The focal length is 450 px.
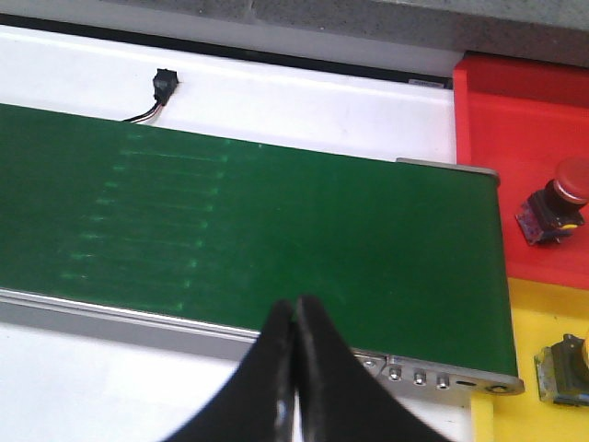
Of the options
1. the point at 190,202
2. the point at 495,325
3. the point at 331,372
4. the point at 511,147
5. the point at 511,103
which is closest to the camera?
the point at 331,372

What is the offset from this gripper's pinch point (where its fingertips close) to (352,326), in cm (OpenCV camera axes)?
(3.4, 3.9, 16.0)

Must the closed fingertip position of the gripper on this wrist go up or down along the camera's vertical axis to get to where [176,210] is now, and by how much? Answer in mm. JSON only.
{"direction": "up", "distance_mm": 32}

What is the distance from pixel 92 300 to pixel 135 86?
0.280 metres

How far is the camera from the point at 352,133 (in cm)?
45.7

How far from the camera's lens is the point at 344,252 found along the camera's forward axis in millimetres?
303

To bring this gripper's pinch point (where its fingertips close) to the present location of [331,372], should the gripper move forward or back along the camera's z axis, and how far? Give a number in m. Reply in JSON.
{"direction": "back", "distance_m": 0.039}

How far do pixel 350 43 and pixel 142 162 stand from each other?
0.859 ft

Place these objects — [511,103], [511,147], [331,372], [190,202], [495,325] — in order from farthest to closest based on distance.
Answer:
[511,103], [511,147], [190,202], [495,325], [331,372]

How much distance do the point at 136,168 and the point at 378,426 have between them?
306 mm

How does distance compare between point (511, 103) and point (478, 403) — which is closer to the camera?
point (478, 403)

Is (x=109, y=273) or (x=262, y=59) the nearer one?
(x=109, y=273)

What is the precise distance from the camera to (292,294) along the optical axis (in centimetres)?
28.6

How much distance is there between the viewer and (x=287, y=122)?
18.21 inches

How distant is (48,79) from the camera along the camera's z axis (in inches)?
19.00

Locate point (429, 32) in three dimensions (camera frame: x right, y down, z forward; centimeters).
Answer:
(13.2, -17.0, 43.8)

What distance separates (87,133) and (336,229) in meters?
0.204

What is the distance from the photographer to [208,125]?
456 millimetres

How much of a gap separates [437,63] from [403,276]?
28.2cm

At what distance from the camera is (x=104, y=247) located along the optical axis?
0.980ft

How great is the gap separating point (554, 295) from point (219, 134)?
321 mm

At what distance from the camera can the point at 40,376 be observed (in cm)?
32.0

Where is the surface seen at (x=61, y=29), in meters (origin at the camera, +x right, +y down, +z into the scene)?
(-0.266, -0.208, 0.527)

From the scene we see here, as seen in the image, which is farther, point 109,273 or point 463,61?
point 463,61

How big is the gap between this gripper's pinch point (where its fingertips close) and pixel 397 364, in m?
0.172

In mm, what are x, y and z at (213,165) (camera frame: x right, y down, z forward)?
(-58, -34, 339)

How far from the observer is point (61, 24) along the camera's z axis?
532 millimetres
